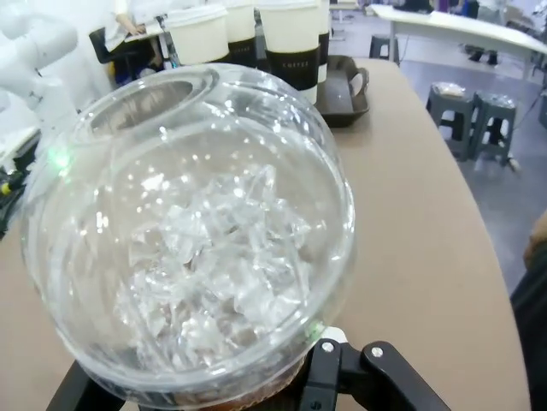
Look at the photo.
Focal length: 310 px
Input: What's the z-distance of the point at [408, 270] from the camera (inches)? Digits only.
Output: 9.0
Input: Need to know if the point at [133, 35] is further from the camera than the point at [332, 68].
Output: Yep
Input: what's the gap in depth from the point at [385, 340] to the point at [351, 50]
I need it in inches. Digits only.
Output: 130.5
